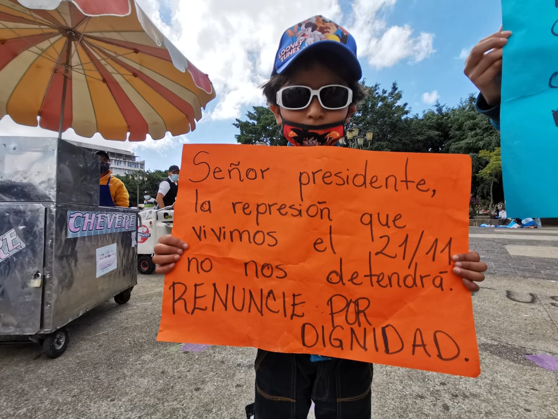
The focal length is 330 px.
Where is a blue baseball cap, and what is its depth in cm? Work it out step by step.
Location: (316, 40)
Edges: (279, 43), (356, 45)
Size in the image = sqrt((356 - 279)^2 + (45 - 43)^2) = 77 px
True size ≈ 15.8 cm
Distance from the camera = focal length * true size / size in the image = 330 * 15.8 / 77 = 67.7 cm
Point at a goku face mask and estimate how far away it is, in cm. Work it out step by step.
Location: (313, 133)
Edges: (283, 133), (344, 133)
Size in the image = 344 - 283 = 61 px
True size ≈ 12.9 cm
Distance from the camera = focal length * true size / size in the image = 330 * 12.9 / 61 = 69.8 cm
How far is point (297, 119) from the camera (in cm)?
68.8
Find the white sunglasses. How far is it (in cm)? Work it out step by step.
Location: (308, 94)
Edges: (276, 98), (352, 96)
Size in the image = sqrt((352 - 276)^2 + (98 - 96)^2) = 76 px
True size ≈ 15.5 cm
Distance from the camera = focal length * true size / size in the image = 330 * 15.5 / 76 = 67.3 cm
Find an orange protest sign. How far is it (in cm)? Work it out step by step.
Location: (323, 254)
Edges: (173, 234), (459, 279)
Size in the image = sqrt((459 - 173)^2 + (279 - 234)^2) = 290 px
True size ≈ 53.7 cm
Distance from the camera = focal length * true size / size in the image = 330 * 53.7 / 290 = 61.1 cm
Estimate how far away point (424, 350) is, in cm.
57.2
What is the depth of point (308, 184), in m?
0.632
